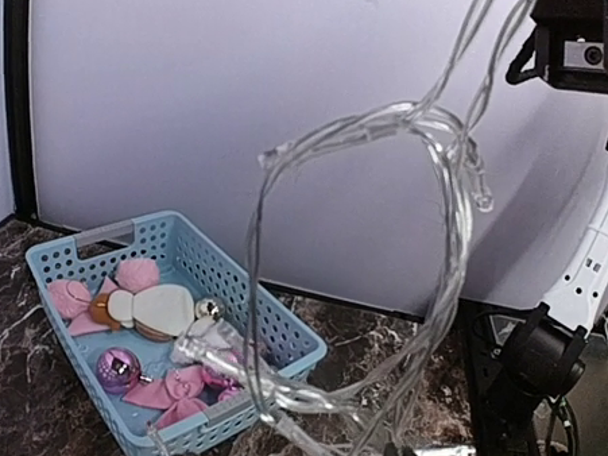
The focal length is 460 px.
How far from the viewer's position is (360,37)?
52.8 centimetres

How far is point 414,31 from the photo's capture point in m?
0.515

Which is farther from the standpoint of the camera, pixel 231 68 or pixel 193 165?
pixel 193 165

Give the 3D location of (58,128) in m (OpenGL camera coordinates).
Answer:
(-0.384, 0.157, -0.644)

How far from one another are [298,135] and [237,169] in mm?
101

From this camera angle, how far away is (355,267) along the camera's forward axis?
684 mm

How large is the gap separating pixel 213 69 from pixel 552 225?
52.3 cm

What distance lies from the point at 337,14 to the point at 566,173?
375 mm

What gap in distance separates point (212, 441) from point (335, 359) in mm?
193

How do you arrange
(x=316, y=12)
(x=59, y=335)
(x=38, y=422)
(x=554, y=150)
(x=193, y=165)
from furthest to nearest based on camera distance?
(x=193, y=165) → (x=554, y=150) → (x=316, y=12) → (x=59, y=335) → (x=38, y=422)

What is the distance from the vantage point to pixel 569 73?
12.7 cm

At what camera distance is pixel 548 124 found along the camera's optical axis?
0.543 metres

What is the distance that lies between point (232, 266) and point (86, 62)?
373 millimetres

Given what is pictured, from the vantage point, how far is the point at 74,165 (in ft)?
2.210

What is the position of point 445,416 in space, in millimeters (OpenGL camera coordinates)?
(162, -213, -480)

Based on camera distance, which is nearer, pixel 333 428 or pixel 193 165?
pixel 333 428

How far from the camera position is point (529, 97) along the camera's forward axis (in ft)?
1.743

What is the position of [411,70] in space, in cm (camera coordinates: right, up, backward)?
(13.4, 19.3, -53.9)

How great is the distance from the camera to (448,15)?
499 mm

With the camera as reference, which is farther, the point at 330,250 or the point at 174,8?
the point at 330,250

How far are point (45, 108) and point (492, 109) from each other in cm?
65.6

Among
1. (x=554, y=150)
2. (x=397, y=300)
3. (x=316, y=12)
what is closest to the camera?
(x=316, y=12)

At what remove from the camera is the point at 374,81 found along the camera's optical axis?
0.552 meters
